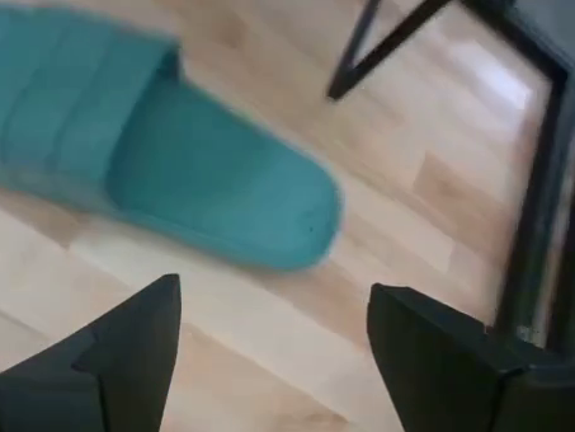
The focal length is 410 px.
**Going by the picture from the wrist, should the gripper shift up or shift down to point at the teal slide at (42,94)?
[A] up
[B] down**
A

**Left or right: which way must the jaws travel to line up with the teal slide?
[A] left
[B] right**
A

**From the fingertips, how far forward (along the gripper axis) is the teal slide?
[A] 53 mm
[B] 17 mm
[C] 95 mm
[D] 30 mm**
C

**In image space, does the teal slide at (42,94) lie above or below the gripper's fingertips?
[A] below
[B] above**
B

